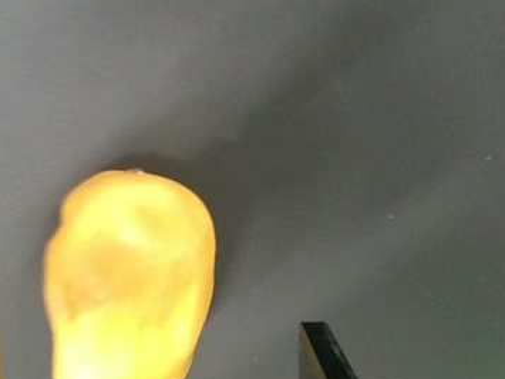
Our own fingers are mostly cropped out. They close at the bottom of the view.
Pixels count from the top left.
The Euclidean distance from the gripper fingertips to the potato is 0.9 inches.
